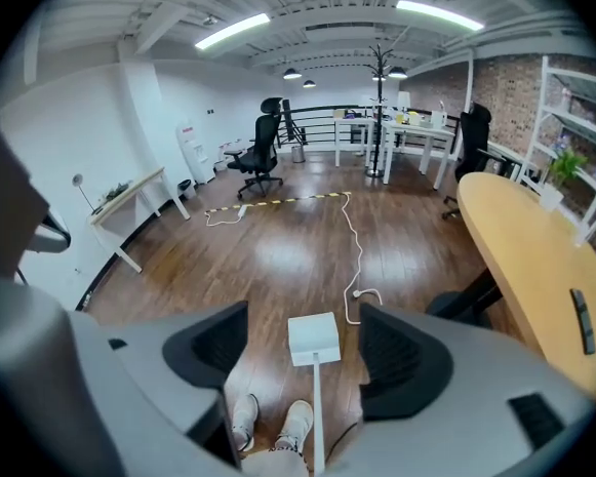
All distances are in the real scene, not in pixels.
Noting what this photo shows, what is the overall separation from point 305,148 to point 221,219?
247.2 cm

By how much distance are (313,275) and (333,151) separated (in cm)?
280.3

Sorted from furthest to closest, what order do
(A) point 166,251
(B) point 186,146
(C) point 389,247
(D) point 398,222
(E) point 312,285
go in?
1. (B) point 186,146
2. (A) point 166,251
3. (D) point 398,222
4. (C) point 389,247
5. (E) point 312,285

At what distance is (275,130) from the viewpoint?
1444mm

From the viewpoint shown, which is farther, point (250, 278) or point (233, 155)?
point (233, 155)

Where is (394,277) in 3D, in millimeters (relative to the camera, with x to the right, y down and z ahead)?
(637, 268, 912)

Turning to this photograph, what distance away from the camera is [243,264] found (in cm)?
118.3

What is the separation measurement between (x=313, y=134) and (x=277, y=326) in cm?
349.1

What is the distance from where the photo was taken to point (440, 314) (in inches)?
21.58

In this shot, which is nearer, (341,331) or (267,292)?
(341,331)

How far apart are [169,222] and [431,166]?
14.019 feet

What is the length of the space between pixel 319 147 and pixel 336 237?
2.60 metres

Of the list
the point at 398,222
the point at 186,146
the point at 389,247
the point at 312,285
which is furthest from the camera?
the point at 186,146

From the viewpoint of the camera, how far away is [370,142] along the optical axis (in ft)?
6.28

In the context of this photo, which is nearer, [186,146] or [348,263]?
[348,263]

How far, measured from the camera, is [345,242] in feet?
3.89

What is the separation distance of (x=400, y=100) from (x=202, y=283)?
104.14 inches

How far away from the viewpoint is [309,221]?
1.42 m

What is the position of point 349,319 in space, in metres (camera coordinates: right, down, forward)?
(0.284, 0.462, 0.797)

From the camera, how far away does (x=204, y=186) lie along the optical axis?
2516mm

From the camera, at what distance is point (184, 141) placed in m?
2.05

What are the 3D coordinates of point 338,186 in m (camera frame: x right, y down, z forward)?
(0.493, -0.647, 1.802)

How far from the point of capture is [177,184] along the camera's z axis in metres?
2.19
